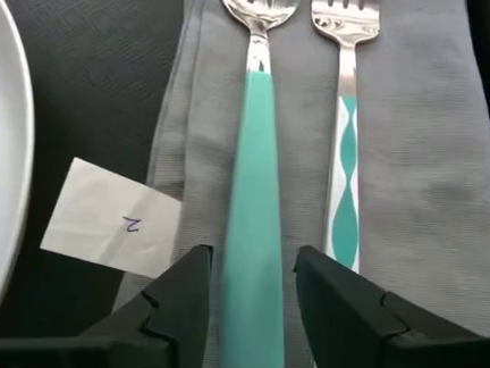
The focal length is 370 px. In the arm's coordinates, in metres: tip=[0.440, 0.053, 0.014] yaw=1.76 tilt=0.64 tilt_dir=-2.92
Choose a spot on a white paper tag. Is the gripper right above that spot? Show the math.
White paper tag: at (109, 217)
Where the gripper would land: (260, 267)
Offset right in the picture: about -0.044 m
Offset up in the picture: about 0.014 m
Picture right, in the arm's axes = (cos(yaw), sin(yaw)) = (cos(1.76), sin(1.76)) = (-0.188, 0.982)
Picture up, in the arm's axes = (-sin(yaw), cos(yaw)) = (-0.982, -0.188)
Move = offset right * picture right + offset up * picture up = -0.044 * (-0.188, 0.982) + 0.014 * (-0.982, -0.188) = (-0.005, -0.046) m
Target = tip + move = (0.440, 0.053) + (-0.005, -0.046) = (0.435, 0.007) m
Length of the move = sqrt((-0.005)^2 + (-0.046)^2) = 0.046 m
Lined up (within 0.02 m)? 0.046 >= 0.02, so no
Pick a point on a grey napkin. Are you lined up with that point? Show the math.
Grey napkin: at (432, 170)
Where the gripper would land: (260, 267)
Offset right in the picture: about 0.064 m
Offset up in the picture: about 0.036 m
Picture right, in the arm's axes = (cos(yaw), sin(yaw)) = (cos(1.76), sin(1.76)) = (-0.188, 0.982)
Picture up, in the arm's axes = (-sin(yaw), cos(yaw)) = (-0.982, -0.188)
Move = offset right * picture right + offset up * picture up = 0.064 * (-0.188, 0.982) + 0.036 * (-0.982, -0.188) = (-0.047, 0.056) m
Target = tip + move = (0.440, 0.053) + (-0.047, 0.056) = (0.393, 0.109) m
Length of the move = sqrt((-0.047)^2 + 0.056^2) = 0.073 m
Lined up (within 0.02 m)? 0.073 >= 0.02, so no
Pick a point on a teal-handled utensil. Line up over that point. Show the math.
Teal-handled utensil: at (251, 205)
Where the gripper would land: (260, 267)
Offset right in the picture: about -0.002 m
Offset up in the picture: about 0.020 m
Picture right, in the arm's axes = (cos(yaw), sin(yaw)) = (cos(1.76), sin(1.76)) = (-0.188, 0.982)
Picture up, in the arm's axes = (-sin(yaw), cos(yaw)) = (-0.982, -0.188)
Move = offset right * picture right + offset up * picture up = -0.002 * (-0.188, 0.982) + 0.020 * (-0.982, -0.188) = (-0.019, -0.006) m
Target = tip + move = (0.440, 0.053) + (-0.019, -0.006) = (0.421, 0.047) m
Length of the move = sqrt((-0.019)^2 + (-0.006)^2) = 0.01992 m
Lined up before the move (within 0.02 m)? 0.01992 < 0.02, so yes
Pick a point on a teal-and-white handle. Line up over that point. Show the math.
Teal-and-white handle: at (343, 217)
Where the gripper would land: (260, 267)
Offset right in the picture: about 0.029 m
Offset up in the picture: about 0.017 m
Picture right, in the arm's axes = (cos(yaw), sin(yaw)) = (cos(1.76), sin(1.76)) = (-0.188, 0.982)
Picture up, in the arm's axes = (-sin(yaw), cos(yaw)) = (-0.982, -0.188)
Move = offset right * picture right + offset up * picture up = 0.029 * (-0.188, 0.982) + 0.017 * (-0.982, -0.188) = (-0.022, 0.025) m
Target = tip + move = (0.440, 0.053) + (-0.022, 0.025) = (0.418, 0.078) m
Length of the move = sqrt((-0.022)^2 + 0.025^2) = 0.033 m
Lined up before the move (within 0.02 m)? 0.033 >= 0.02, so no
